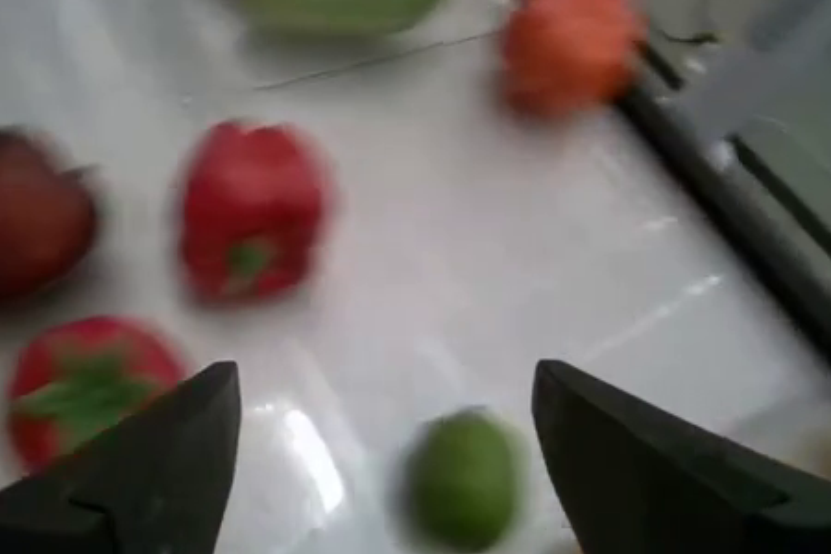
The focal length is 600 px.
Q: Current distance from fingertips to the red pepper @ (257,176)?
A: 151 mm.
